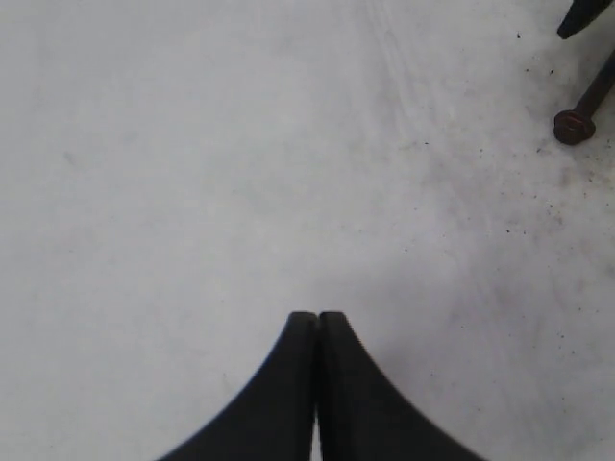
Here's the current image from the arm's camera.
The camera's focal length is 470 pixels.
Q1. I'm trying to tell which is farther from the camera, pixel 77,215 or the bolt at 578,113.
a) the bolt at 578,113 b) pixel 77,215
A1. b

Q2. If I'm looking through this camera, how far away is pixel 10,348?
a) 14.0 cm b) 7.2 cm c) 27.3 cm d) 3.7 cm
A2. c

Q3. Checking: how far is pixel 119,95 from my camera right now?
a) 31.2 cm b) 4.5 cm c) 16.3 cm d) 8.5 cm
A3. a

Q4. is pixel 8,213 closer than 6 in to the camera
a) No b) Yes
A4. a

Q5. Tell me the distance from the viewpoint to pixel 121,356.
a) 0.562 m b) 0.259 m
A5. b

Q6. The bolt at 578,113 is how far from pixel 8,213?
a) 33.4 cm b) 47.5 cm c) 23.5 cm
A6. a

